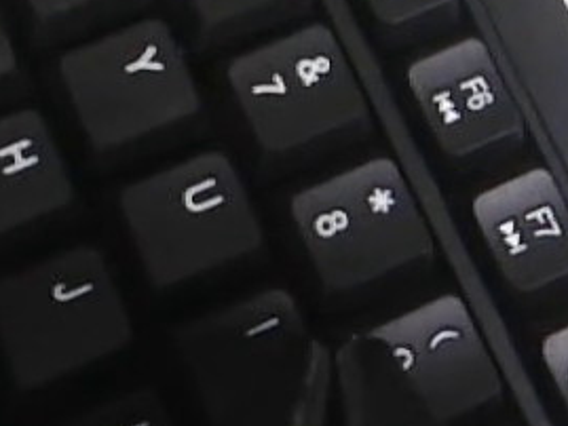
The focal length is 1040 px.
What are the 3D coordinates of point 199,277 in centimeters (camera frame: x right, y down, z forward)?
(-1.0, 0.8, 12.8)

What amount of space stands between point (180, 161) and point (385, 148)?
0.03m

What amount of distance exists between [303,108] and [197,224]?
2.0 cm

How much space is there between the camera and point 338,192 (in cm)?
12.9

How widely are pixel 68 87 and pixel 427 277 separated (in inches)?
2.01

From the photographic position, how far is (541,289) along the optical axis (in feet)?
0.42

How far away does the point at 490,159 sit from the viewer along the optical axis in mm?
132

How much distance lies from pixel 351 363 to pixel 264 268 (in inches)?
0.98

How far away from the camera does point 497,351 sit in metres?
0.13

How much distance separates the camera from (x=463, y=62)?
0.13 m

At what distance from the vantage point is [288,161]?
0.13 metres

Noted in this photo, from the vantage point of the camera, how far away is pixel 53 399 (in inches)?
4.96

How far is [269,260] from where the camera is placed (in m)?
0.13

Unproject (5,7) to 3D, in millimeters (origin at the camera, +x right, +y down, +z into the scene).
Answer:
(-36, -27, 135)

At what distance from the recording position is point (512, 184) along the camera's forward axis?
0.13 m

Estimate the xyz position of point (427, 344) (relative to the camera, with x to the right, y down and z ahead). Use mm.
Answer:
(17, 16, 126)

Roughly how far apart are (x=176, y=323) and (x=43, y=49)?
0.129ft
